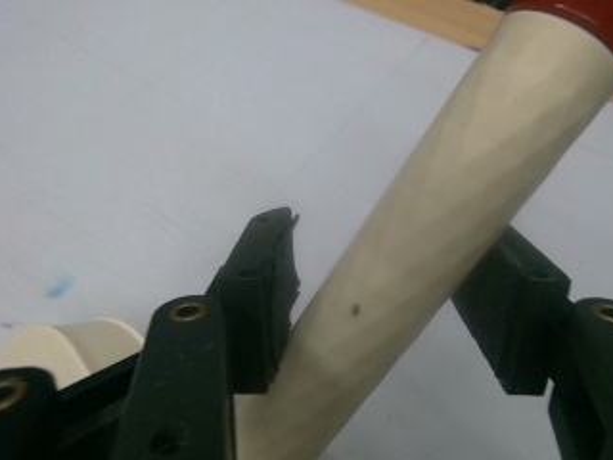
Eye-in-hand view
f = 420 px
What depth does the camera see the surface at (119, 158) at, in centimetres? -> 23.4
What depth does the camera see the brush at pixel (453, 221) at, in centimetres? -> 7.3
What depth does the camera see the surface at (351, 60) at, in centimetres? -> 27.7
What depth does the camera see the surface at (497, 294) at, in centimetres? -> 7.9
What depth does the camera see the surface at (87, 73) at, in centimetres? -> 27.6
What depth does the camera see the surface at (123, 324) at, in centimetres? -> 15.5
